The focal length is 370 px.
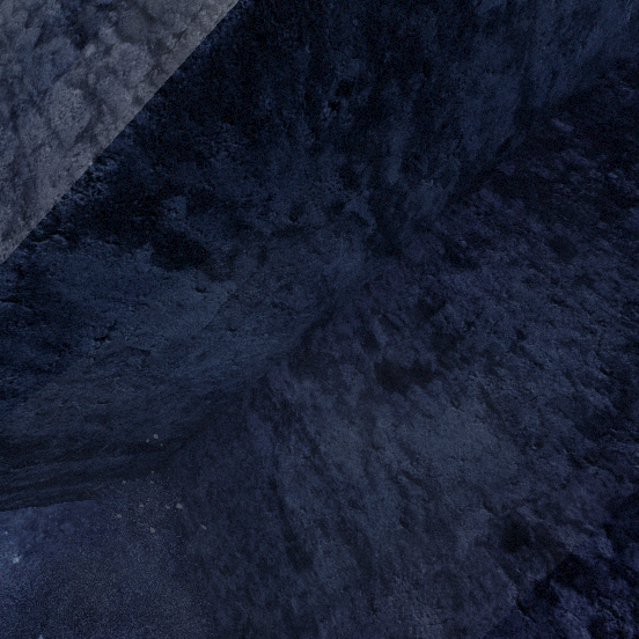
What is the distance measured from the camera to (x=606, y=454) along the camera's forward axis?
2.45 metres

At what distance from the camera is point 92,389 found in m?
2.30

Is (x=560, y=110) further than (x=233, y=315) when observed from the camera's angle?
Yes

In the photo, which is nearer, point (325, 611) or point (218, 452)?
point (325, 611)

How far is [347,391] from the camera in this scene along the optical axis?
3.28 meters

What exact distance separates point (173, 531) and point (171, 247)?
3019mm

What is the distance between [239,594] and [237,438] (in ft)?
4.18

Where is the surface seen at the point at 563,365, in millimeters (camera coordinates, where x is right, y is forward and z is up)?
(1733, 2753, -327)

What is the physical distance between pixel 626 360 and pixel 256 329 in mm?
2608

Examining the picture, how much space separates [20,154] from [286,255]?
4.86 ft

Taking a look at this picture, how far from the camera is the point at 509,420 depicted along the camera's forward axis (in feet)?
9.10

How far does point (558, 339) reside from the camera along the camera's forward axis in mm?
2807

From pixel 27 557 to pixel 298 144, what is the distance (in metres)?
3.46

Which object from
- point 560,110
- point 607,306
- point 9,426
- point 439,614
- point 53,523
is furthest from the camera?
point 560,110

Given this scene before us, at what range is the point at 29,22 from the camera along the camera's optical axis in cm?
205

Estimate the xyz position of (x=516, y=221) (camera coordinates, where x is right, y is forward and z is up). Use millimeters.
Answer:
(1620, 3156, 809)

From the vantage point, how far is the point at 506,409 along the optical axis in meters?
2.80

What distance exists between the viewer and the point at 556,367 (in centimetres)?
276

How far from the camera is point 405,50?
6.21 feet

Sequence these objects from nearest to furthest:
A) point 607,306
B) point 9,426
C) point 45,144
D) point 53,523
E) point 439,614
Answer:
point 45,144 < point 9,426 < point 439,614 < point 607,306 < point 53,523

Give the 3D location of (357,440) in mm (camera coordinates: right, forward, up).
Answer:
(306, 3137, -1016)

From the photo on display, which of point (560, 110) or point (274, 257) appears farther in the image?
point (560, 110)

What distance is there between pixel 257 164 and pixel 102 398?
184 cm
